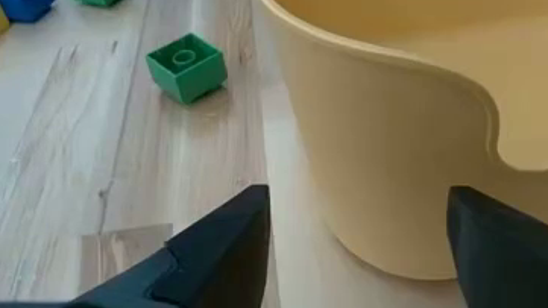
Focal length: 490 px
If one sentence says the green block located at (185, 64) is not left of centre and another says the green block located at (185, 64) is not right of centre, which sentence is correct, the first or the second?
the second

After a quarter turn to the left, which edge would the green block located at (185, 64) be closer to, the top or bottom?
bottom

